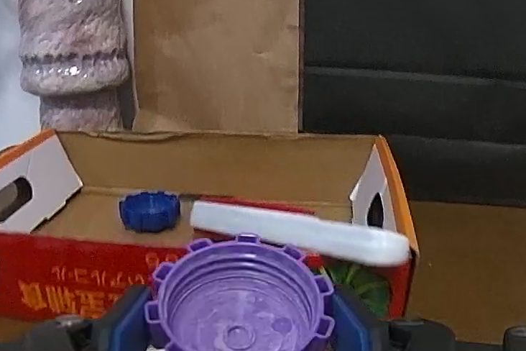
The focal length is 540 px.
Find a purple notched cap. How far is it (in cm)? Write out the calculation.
Pixel: (238, 317)
Opposite edges: (150, 288), (326, 348)
Size in pixels = sqrt((326 - 150)^2 + (348 - 288)^2) = 186 px
Physical size ≈ 4.8 cm
Distance = focal length * physical size / size in pixels = 540 * 4.8 / 186 = 13.9 cm
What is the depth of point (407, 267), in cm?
27.2
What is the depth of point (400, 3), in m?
0.474
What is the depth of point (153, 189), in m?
0.534
